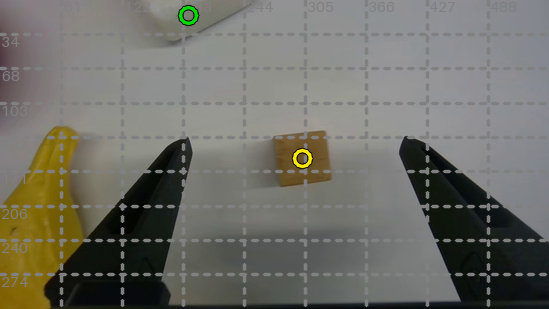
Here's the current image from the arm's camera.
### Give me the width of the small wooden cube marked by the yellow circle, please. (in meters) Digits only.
0.029

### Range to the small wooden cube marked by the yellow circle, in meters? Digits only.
0.149

